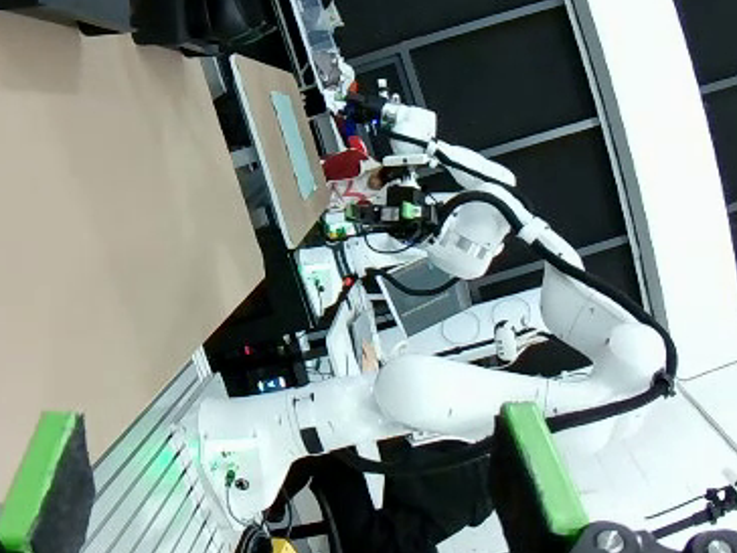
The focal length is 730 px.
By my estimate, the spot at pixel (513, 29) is 15ft from the camera.
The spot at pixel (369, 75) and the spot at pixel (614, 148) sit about 6ft from each other.
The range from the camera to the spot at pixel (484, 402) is 3ft.
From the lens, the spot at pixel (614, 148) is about 15ft away.
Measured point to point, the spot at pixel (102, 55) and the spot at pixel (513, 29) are 14ft apart.
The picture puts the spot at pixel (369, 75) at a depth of 16ft.
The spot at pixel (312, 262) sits 7ft from the camera.
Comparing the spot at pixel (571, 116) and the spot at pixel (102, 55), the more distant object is the spot at pixel (571, 116).
